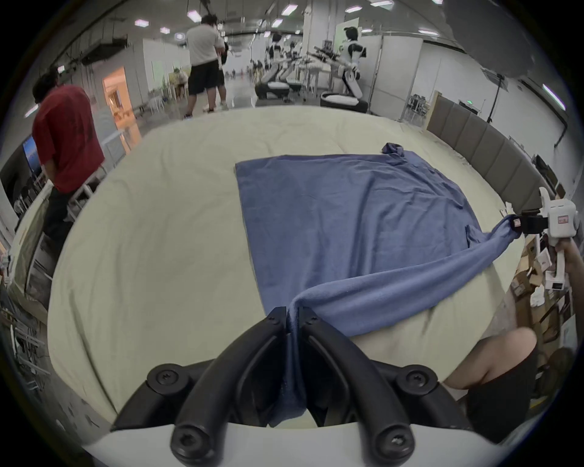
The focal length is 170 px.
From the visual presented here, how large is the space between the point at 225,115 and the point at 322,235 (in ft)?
2.65

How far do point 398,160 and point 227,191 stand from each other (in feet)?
1.60

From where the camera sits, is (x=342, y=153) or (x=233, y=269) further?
(x=342, y=153)

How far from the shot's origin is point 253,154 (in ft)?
1.34

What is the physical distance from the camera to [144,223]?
256mm

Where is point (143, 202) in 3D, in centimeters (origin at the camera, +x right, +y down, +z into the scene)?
(-33.4, -7.1, 29.1)

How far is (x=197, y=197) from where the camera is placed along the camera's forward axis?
301 mm

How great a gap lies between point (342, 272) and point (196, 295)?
7.58 inches

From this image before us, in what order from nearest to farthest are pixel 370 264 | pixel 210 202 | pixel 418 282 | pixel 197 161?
pixel 418 282 < pixel 370 264 < pixel 210 202 < pixel 197 161

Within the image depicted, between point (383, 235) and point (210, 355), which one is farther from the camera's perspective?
point (383, 235)

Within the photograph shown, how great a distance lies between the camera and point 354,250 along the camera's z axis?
0.24m

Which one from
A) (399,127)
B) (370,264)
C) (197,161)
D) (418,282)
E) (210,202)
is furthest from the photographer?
(399,127)

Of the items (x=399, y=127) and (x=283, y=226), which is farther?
(x=399, y=127)

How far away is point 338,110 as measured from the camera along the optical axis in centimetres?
82.4

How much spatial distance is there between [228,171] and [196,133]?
388mm

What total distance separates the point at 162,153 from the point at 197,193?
341 millimetres

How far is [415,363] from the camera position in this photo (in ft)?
0.48

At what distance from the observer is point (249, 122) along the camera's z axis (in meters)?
0.59

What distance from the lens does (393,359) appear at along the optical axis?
153 millimetres

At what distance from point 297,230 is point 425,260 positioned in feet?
0.75

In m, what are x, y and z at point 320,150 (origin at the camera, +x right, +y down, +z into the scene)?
(0.077, -0.233, 0.440)

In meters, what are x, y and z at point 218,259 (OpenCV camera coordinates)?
(-0.103, 0.035, 0.224)

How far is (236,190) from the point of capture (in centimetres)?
31.4
